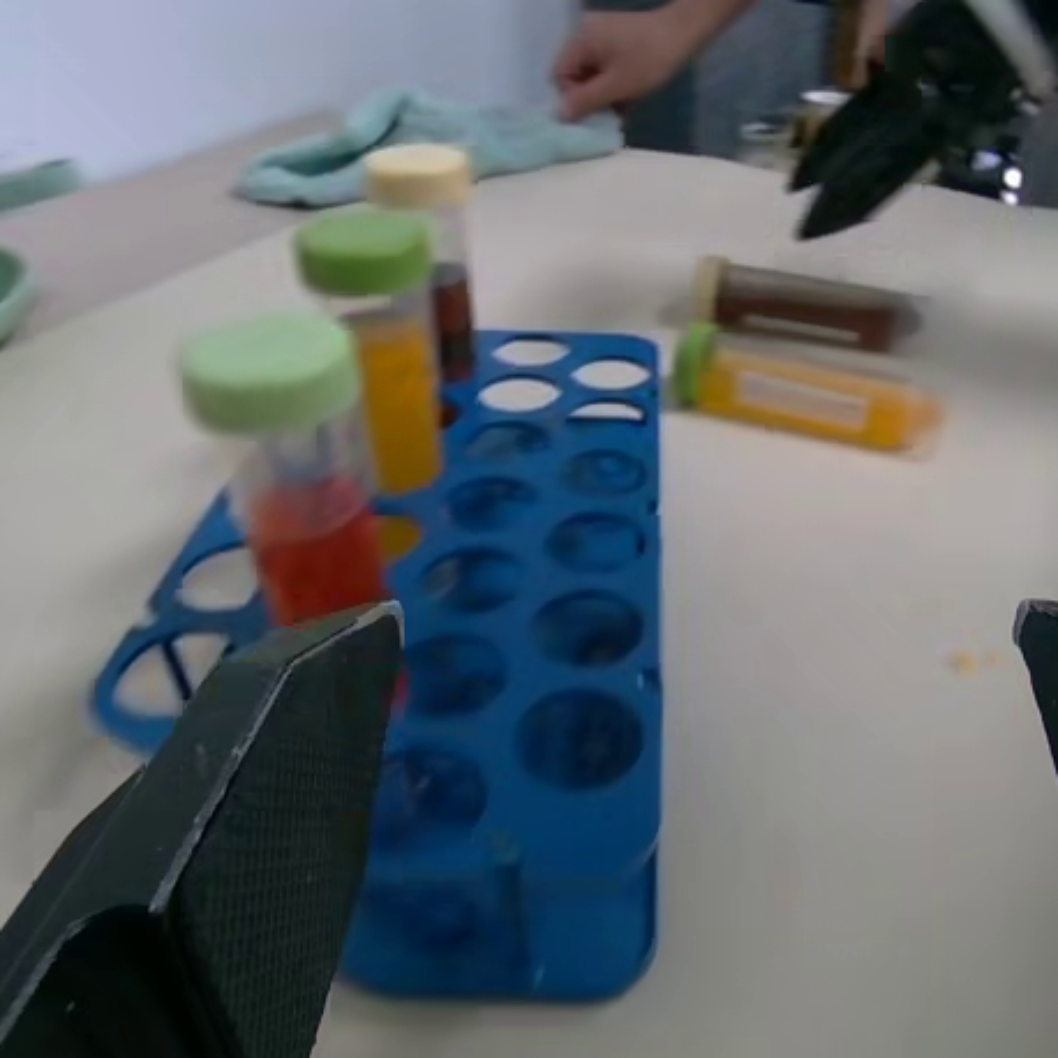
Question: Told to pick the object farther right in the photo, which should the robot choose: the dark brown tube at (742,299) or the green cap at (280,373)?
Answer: the dark brown tube

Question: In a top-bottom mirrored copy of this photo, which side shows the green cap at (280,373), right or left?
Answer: left

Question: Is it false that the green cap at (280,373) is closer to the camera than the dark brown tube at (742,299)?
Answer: no

